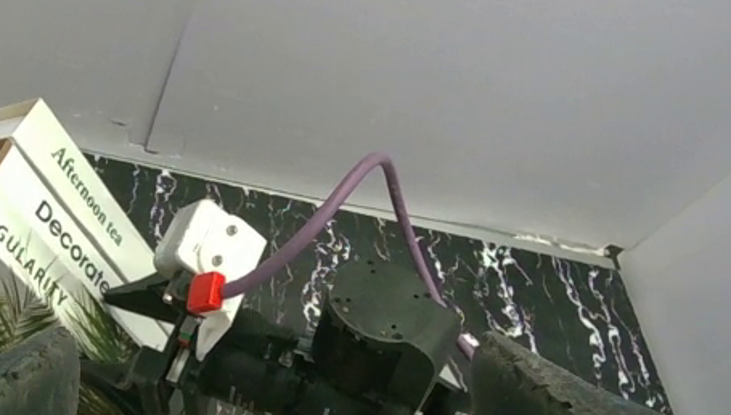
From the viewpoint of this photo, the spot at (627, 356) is 102.3 centimetres away.
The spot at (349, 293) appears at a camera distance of 35.6 centimetres.
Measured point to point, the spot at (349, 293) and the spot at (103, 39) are 51.8 centimetres apart.
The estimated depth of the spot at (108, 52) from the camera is 74.5 centimetres.
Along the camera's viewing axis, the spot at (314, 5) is 74.6 centimetres out.
